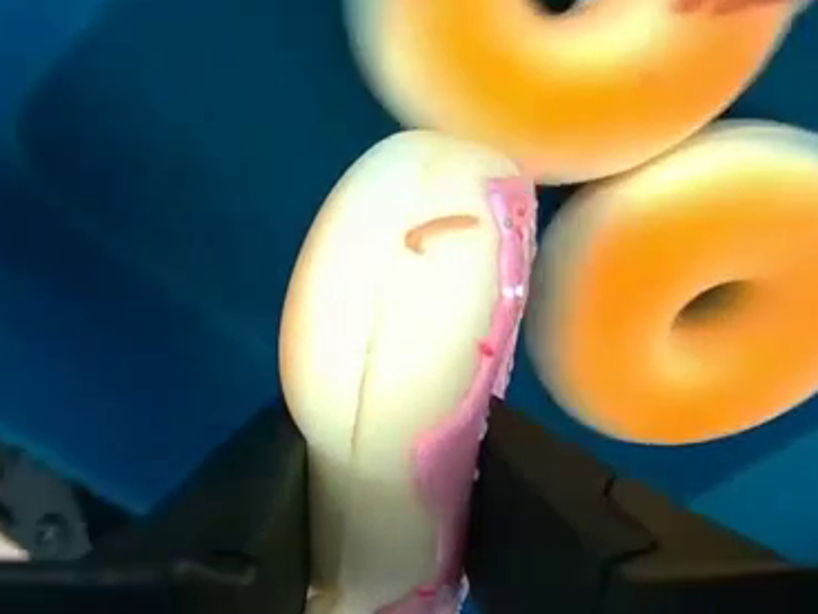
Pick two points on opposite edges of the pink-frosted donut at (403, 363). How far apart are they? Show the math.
Actual size ≈ 2.5 cm
Edge pixels: (281, 372), (488, 414)
Apparent size = √((488 − 281)² + (414 − 372)²) = 211 px
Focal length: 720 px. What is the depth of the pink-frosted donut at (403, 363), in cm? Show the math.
Distance = focal length × actual size ÷ apparent size = 720 × 2.5 ÷ 211 = 8.5 cm
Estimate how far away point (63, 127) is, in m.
0.175
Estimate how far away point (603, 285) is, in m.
0.159
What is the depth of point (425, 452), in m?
0.082
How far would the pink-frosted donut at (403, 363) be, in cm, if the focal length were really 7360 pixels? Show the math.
Distance = focal length × actual size ÷ apparent size = 7360 × 2.5 ÷ 211 = 87.2 cm
